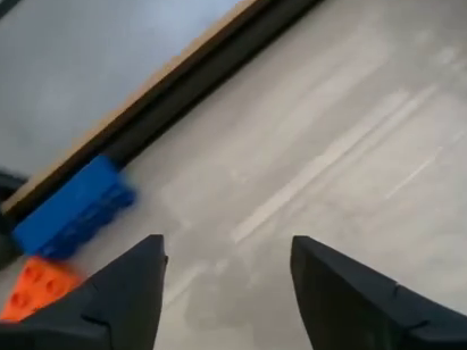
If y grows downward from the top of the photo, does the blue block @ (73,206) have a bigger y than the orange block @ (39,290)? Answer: no
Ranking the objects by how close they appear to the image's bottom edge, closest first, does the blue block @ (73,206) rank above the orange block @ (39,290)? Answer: no
